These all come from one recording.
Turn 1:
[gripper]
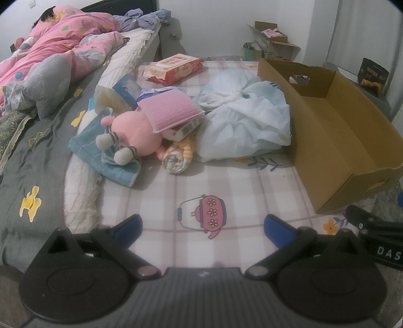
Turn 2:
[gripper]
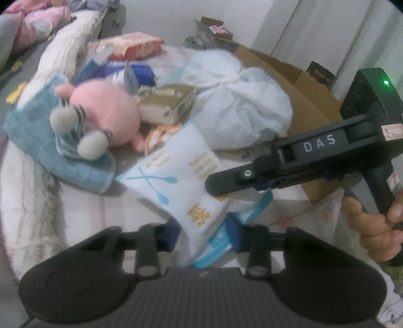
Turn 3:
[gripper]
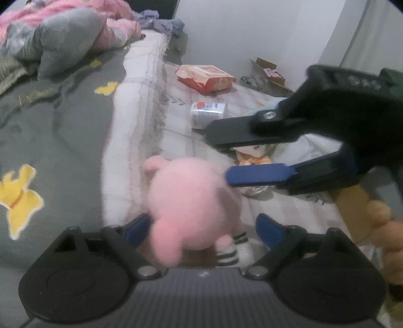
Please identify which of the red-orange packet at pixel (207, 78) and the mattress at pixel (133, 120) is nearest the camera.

The mattress.

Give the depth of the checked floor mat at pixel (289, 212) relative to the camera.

28.0 cm.

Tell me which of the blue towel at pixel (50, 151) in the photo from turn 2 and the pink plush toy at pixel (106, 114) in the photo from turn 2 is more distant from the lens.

The pink plush toy.

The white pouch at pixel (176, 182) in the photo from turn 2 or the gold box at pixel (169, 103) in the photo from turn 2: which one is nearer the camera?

The white pouch.

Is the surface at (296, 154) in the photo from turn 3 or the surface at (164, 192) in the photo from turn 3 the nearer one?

The surface at (164, 192) in the photo from turn 3.

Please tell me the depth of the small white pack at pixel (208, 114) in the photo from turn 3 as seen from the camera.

30.8 cm.

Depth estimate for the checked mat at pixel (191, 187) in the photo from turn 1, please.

32.2 cm.

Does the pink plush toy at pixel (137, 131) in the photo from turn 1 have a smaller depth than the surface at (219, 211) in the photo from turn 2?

Nope.

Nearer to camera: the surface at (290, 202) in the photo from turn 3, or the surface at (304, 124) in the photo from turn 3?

The surface at (304, 124) in the photo from turn 3.

